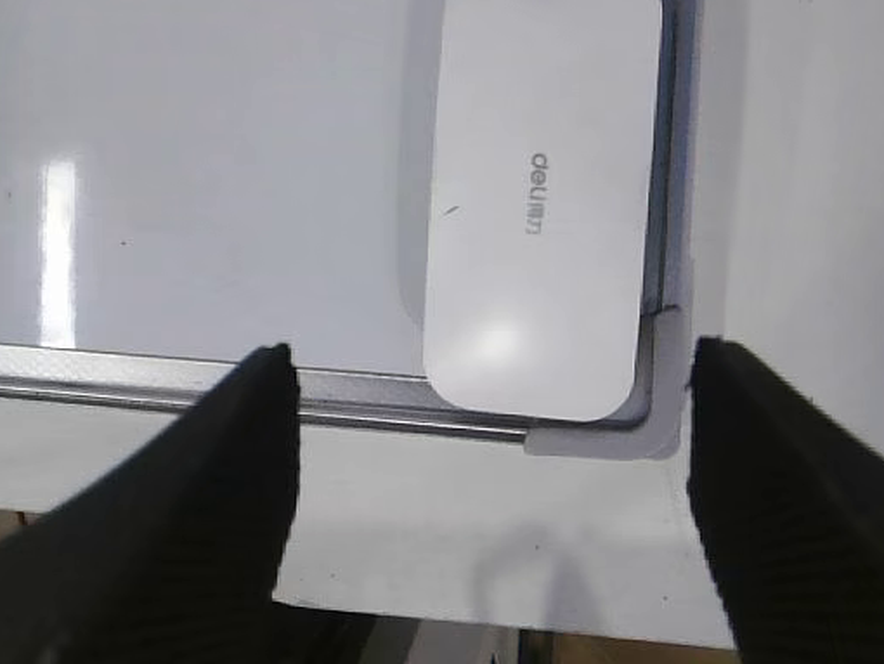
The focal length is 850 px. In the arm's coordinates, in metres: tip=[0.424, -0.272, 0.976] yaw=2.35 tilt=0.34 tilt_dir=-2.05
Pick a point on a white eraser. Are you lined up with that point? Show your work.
White eraser: pixel (541, 188)
Where the gripper would land: (526, 260)
Offset right in the picture ≈ 0.005 m
Offset up in the picture ≈ 0.021 m
Picture right, in the arm's axes = (cos(yaw), sin(yaw)) = (cos(2.35), sin(2.35)) = (-0.703, 0.711)
Picture up, in the arm's axes = (-sin(yaw), cos(yaw)) = (-0.711, -0.703)
Move = offset right * picture right + offset up * picture up = 0.005 * (-0.703, 0.711) + 0.021 * (-0.711, -0.703) = (-0.018, -0.011) m
Target = tip + move = (0.424, -0.272) + (-0.018, -0.011) = (0.406, -0.283) m
Length of the move = sqrt((-0.018)^2 + (-0.011)^2) = 0.021 m
Lined up (within 0.02 m)? 0.021 >= 0.02, so no
